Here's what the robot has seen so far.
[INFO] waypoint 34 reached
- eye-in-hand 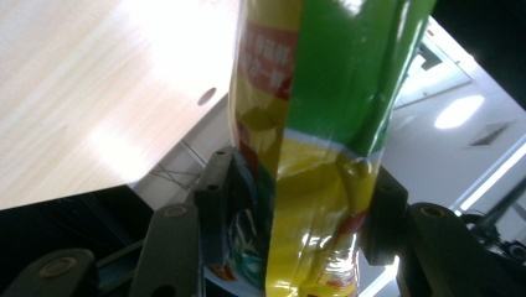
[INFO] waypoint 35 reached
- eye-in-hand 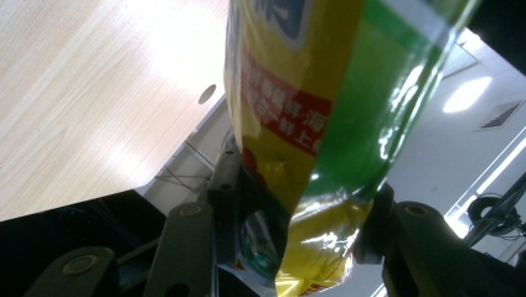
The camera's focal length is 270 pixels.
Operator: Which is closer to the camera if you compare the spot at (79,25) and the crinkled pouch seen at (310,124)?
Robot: the crinkled pouch seen at (310,124)
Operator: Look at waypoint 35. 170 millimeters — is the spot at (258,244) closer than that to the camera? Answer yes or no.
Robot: yes
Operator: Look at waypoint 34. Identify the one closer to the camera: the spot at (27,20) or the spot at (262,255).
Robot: the spot at (262,255)
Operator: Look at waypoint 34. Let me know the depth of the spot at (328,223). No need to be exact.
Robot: 75 millimeters
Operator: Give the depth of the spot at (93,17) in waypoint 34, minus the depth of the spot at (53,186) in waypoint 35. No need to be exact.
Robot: -107 millimeters
